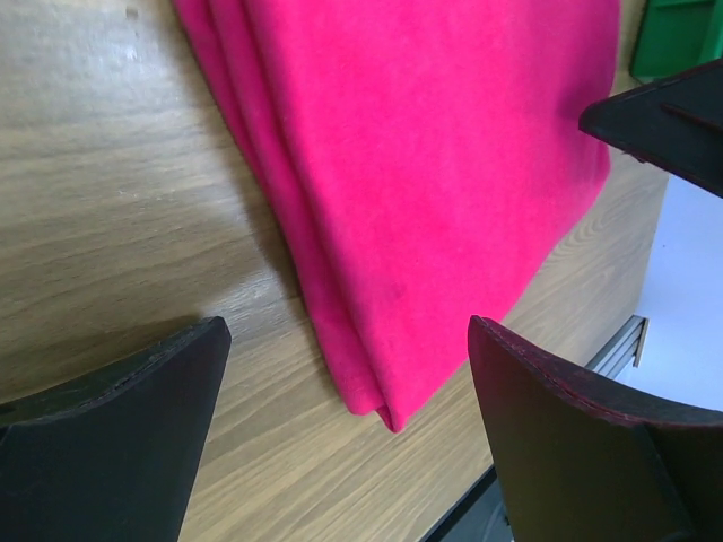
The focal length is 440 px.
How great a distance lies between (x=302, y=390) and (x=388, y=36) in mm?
143

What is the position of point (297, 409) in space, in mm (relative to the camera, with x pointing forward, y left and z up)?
(195, 30, -58)

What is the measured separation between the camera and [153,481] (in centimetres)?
9.8

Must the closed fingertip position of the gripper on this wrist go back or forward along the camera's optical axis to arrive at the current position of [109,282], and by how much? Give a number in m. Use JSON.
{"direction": "back", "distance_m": 0.023}

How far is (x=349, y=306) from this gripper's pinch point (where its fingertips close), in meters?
0.022

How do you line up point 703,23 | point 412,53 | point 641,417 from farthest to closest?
point 703,23 → point 412,53 → point 641,417

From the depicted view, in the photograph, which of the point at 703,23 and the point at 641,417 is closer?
the point at 641,417

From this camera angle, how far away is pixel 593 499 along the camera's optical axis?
7.1 cm

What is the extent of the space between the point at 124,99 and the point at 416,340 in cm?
14.1

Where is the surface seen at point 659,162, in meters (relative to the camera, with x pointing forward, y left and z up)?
(0.206, -0.139, 0.054)

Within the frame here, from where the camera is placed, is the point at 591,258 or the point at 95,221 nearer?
the point at 95,221

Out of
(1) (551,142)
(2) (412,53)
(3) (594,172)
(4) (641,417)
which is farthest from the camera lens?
(3) (594,172)

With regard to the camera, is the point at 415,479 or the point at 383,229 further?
the point at 415,479

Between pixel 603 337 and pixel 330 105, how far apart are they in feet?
1.779

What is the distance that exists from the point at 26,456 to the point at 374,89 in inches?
5.25

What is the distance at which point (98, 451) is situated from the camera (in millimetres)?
78

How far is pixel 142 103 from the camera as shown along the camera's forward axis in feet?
0.394

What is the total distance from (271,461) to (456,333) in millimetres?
105

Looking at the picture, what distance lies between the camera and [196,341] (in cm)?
12.3

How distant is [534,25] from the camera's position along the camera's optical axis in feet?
0.655

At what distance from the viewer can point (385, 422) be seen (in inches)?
8.49

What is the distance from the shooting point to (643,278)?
0.631 m

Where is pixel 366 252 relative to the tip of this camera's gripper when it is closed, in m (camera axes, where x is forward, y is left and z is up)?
(0.015, -0.007, 0.025)

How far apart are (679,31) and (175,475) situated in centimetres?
45.0

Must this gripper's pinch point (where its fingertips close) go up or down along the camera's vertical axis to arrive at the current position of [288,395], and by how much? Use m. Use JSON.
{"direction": "down", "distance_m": 0.035}

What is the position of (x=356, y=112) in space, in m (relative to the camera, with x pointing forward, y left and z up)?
(0.145, 0.003, 0.054)

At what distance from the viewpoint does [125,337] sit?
0.439 feet
